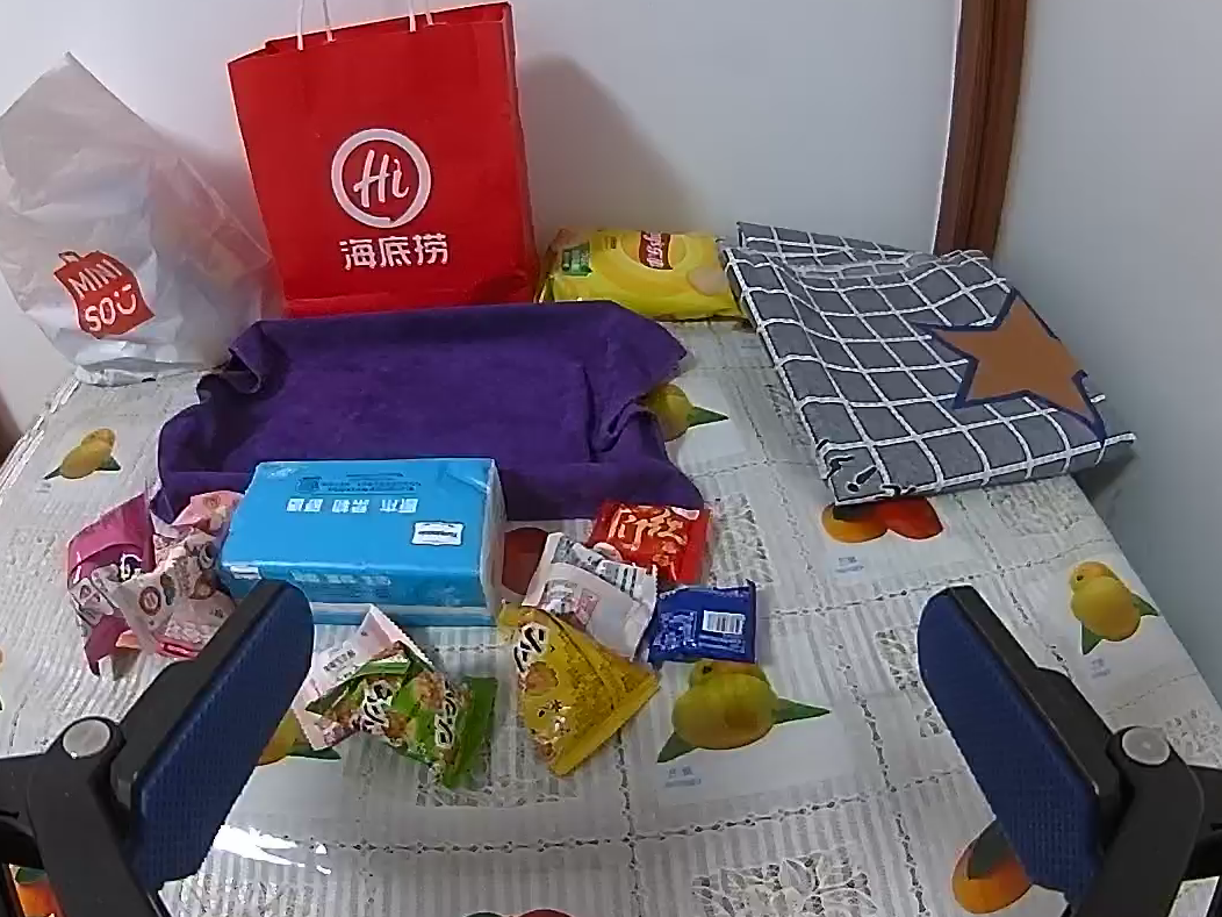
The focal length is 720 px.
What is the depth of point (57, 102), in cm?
40.0
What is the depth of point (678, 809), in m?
0.283
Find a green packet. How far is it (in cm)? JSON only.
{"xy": [399, 697], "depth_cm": 29.0}
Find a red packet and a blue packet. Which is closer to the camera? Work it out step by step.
Red packet: at (662, 539), depth ≈ 39.9 cm
Blue packet: at (695, 618), depth ≈ 35.6 cm
Depths: 35.6 < 39.9
Answer: blue packet
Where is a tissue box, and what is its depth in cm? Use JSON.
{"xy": [399, 535], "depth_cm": 35.5}
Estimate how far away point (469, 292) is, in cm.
58.8
